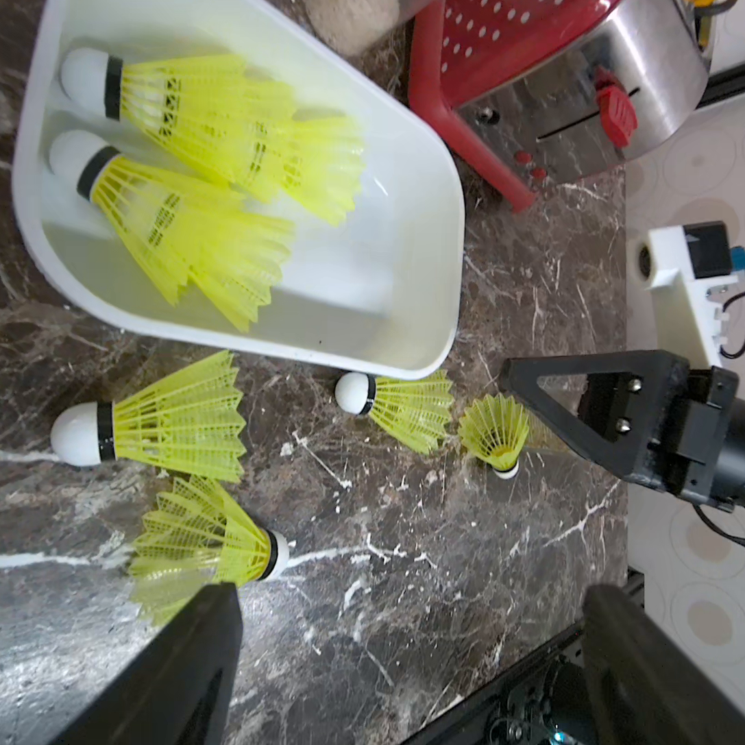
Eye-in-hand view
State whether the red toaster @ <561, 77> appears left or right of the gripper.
Right, I think.
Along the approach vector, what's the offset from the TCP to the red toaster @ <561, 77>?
The red toaster @ <561, 77> is 31.5 centimeters ahead.
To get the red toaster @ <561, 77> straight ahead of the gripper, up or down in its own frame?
The gripper should go up.
